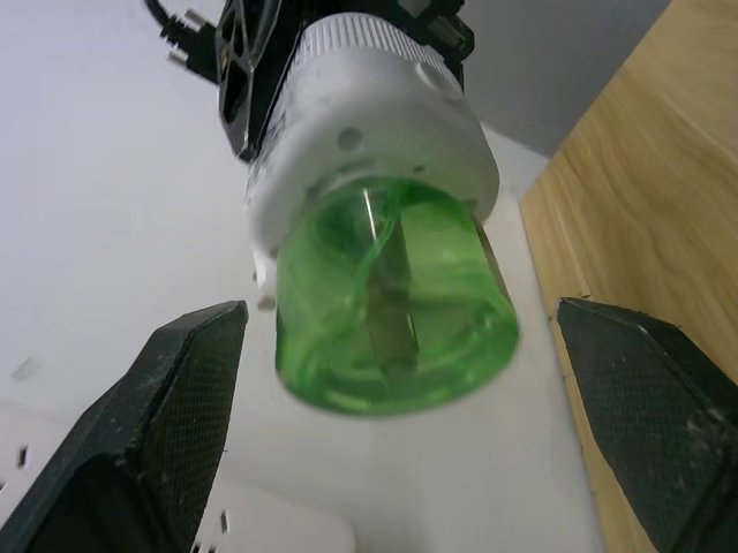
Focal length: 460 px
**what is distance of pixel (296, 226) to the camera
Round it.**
around 10 cm

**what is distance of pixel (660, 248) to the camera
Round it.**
around 38 cm

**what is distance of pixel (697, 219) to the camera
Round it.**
around 35 cm

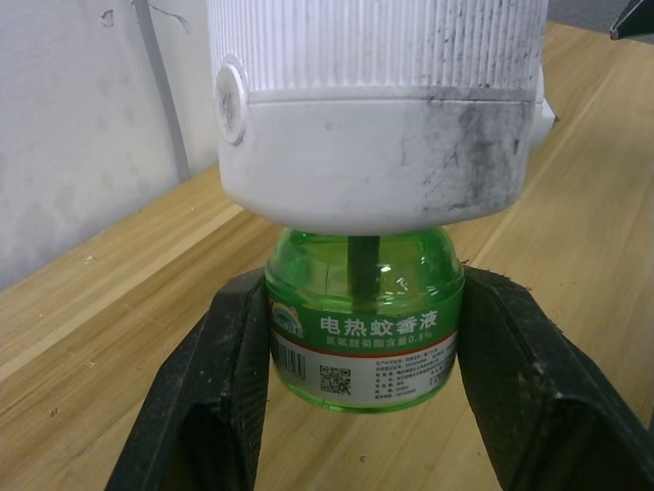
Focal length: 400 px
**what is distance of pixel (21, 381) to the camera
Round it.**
around 21 cm

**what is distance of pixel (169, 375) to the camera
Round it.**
around 6 cm

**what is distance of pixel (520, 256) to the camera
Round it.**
around 27 cm

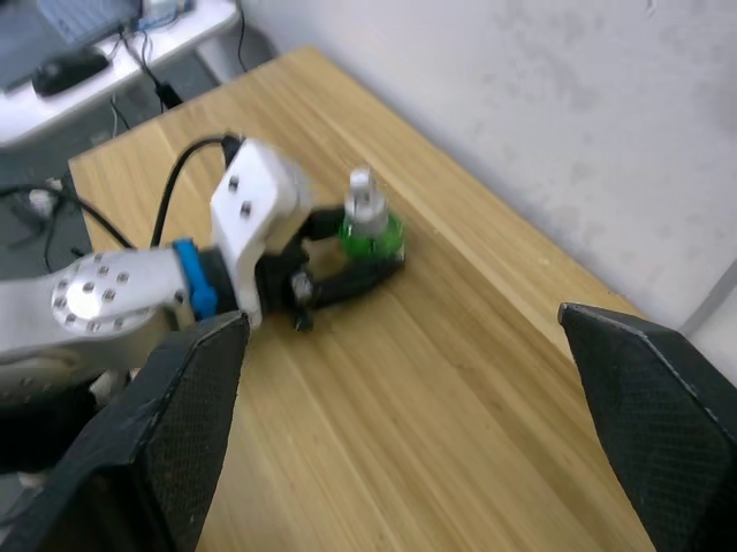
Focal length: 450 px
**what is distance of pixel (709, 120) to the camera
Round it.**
around 22 cm

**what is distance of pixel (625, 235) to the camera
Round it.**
around 31 cm

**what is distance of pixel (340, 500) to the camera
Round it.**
around 27 cm

